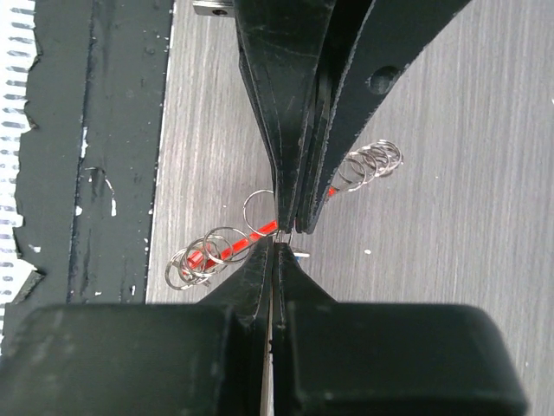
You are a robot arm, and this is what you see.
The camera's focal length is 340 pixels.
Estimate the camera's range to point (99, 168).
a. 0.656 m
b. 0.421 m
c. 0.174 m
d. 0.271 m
d
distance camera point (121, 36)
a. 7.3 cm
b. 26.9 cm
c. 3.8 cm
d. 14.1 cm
b
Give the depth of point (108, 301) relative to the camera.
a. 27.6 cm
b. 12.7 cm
a
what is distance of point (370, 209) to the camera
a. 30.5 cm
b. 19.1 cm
a
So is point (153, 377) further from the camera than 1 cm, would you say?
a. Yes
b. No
a
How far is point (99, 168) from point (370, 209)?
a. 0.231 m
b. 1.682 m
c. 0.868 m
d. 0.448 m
a
